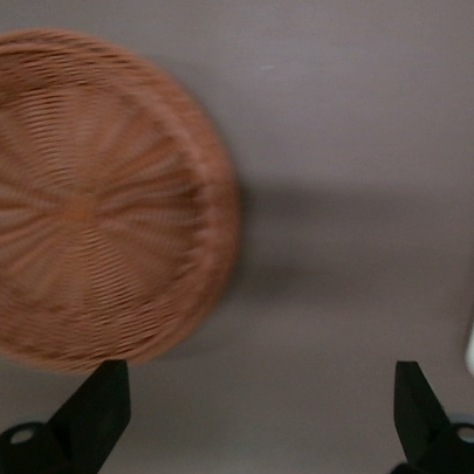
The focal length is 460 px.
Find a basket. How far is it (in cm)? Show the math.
Location: (81, 204)
Opposite edges: (80, 34), (80, 370)
Size in the image = 370 - 34 = 336 px
Physical size ≈ 28.8 cm
Depth = focal length * physical size / size in the image = 460 * 28.8 / 336 = 39.4 cm
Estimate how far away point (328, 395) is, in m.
0.489
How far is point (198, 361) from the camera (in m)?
0.475
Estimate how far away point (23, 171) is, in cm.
41.0
